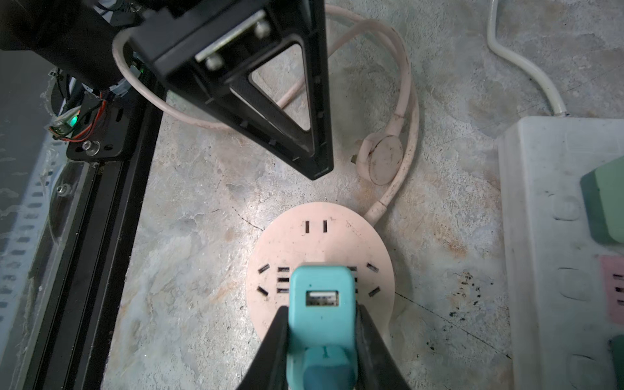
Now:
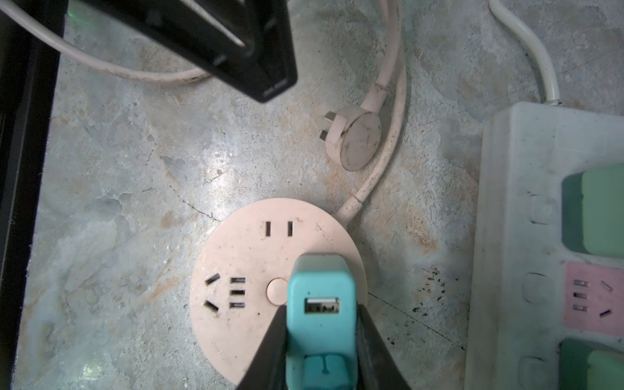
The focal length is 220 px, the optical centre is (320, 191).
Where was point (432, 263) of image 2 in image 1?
[464, 268]
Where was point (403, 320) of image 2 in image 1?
[440, 325]
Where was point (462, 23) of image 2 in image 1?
[466, 61]
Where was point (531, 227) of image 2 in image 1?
[555, 223]
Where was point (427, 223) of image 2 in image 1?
[454, 229]
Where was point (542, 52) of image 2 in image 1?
[541, 76]
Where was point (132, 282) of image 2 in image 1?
[200, 286]
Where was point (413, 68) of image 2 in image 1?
[426, 100]
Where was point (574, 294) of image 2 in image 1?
[616, 289]
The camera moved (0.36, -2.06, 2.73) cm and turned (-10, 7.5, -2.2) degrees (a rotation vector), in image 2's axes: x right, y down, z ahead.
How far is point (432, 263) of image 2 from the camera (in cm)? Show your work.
Match in image 1: (464, 268)
Lens distortion: small
Corrected for the turn = (464, 268) rotated by (10, -7.5, 2.2) degrees = (419, 227)
Parallax in y = 227 - 263 = -36 px
Pixels from centre = 227 - 191 = 36 px
Depth = (focal length · move down - pixels from centre · move ahead) / parallax = (220 · (-2.06) - 36 · 2.73) / (-36) = (-453.2 - 98.28) / (-36) = -551.48 / (-36) = 15.3 cm
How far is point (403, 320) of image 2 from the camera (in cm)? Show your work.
Match in image 1: (440, 325)
Lens distortion: small, but non-square pixels can throw off triangulation
Estimated depth ≈ 14.9 cm
